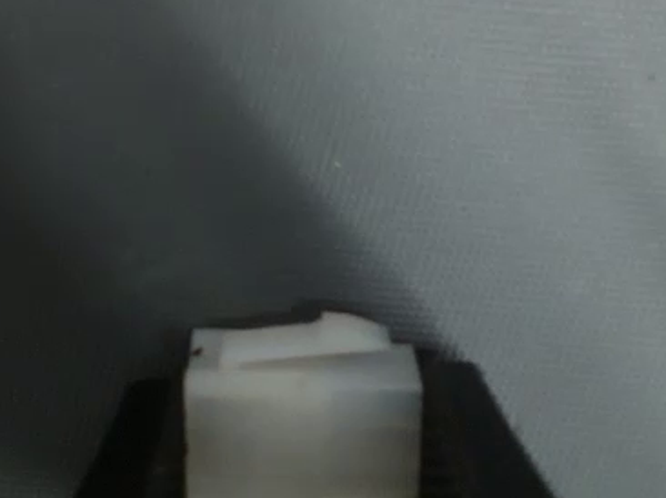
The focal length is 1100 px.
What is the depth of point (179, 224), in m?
0.118
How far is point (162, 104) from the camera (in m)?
0.114
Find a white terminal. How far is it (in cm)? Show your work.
Position in the image: (301, 409)
Endpoints: (188, 451), (419, 451)
Size in pixels = 419 - 188 = 231 px
Physical size: about 2.3 cm
Depth = focal length * physical size / size in pixels = 1100 * 2.3 / 231 = 11.0 cm
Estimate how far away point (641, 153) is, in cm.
11.4
